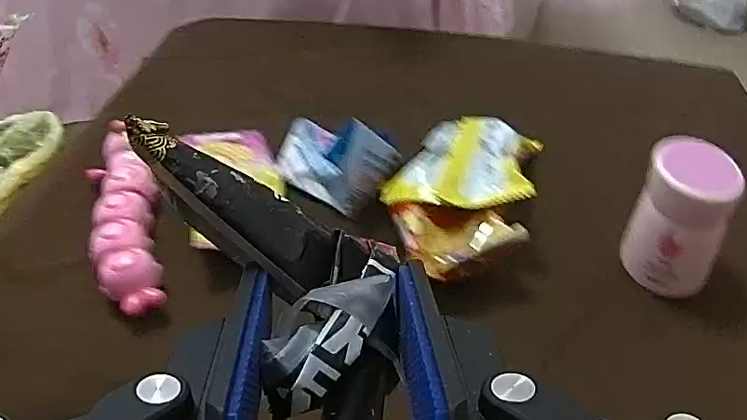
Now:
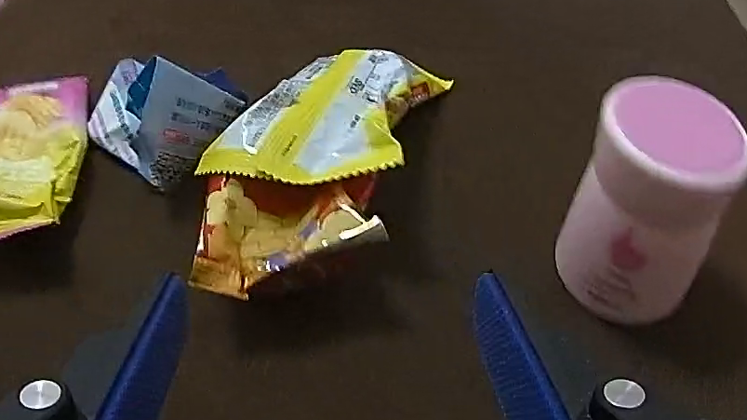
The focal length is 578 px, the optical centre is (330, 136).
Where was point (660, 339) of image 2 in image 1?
[694, 305]
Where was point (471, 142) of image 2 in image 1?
[558, 184]
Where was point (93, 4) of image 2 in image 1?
[235, 69]
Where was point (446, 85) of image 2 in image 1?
[537, 145]
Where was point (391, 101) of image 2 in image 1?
[515, 153]
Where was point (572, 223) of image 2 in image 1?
[633, 230]
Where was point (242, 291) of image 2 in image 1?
[436, 275]
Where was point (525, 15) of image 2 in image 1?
[585, 92]
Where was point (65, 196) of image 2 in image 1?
hidden
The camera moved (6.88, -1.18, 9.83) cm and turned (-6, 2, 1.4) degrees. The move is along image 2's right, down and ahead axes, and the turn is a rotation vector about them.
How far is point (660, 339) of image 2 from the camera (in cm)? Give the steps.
Same point in image 1: (694, 305)
Lens distortion: too large to triangulate
Depth by eye ~ 16.3 cm
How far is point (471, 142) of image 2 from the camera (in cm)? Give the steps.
Same point in image 1: (558, 184)
Lens distortion: too large to triangulate
Depth by eye ~ 24.6 cm
